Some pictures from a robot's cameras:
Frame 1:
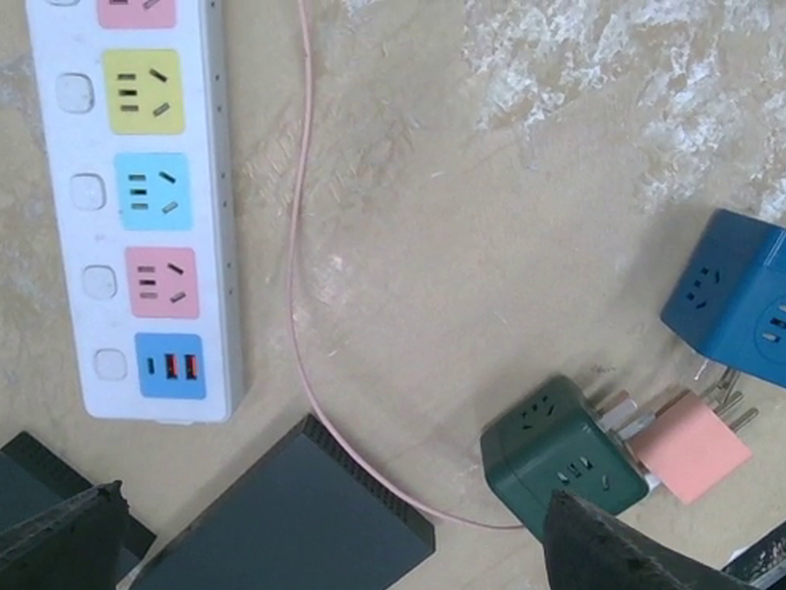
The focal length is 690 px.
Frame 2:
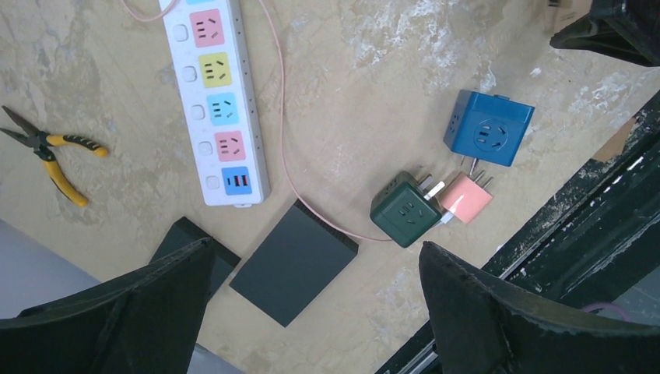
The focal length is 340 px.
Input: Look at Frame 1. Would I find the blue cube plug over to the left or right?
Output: Right
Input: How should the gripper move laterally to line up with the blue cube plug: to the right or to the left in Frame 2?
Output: Right
